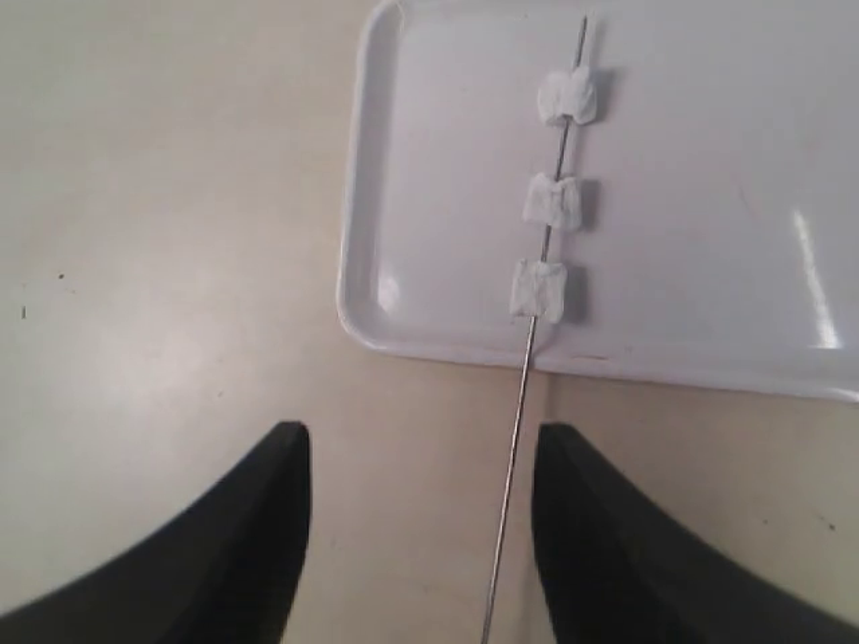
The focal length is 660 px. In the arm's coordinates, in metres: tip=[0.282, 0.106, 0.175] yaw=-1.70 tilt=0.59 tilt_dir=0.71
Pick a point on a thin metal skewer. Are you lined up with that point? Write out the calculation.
Thin metal skewer: pixel (583, 32)
Spot straight below the gripper: (614, 380)
Gap right in the image ≈ -0.020 m
Gap up in the image ≈ 0.167 m
Image right, in the arm's axes = (cos(yaw), sin(yaw)) = (cos(-1.70), sin(-1.70)) = (-0.129, -0.992)
Image up, in the arm's axes = (-sin(yaw), cos(yaw)) = (0.992, -0.129)
Move = gap right · image right + gap up · image up = -0.020 · (-0.129, -0.992) + 0.167 · (0.992, -0.129) = (0.168, -0.002) m
Goal = tip + move = (0.282, 0.106) + (0.168, -0.002) = (0.450, 0.104) m
Length of the move = √(0.168² + (-0.002)²) = 0.168 m
Lined up (within 0.02 m)? 0.168 ≥ 0.02, so no
